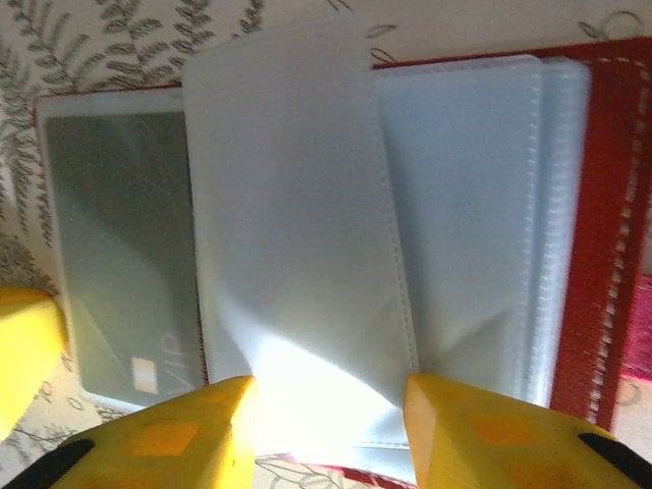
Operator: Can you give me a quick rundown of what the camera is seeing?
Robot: A card holder with clear plastic sleeves lies open on a light cloth with a leafy pattern. One sleeve is lifted partway between yellow gripper fingers, and a grey card marked VIP sits in the pocket on the left. The holder's red cover with pale stitching shows on the right.
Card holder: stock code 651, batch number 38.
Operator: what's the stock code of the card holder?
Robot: The card holder's stock code is 651.
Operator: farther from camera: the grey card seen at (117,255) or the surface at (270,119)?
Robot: The grey card seen at (117,255)
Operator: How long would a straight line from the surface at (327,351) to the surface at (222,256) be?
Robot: 3.4 cm
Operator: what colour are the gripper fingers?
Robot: Yellow
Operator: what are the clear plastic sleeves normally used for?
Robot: Holding and protecting cards
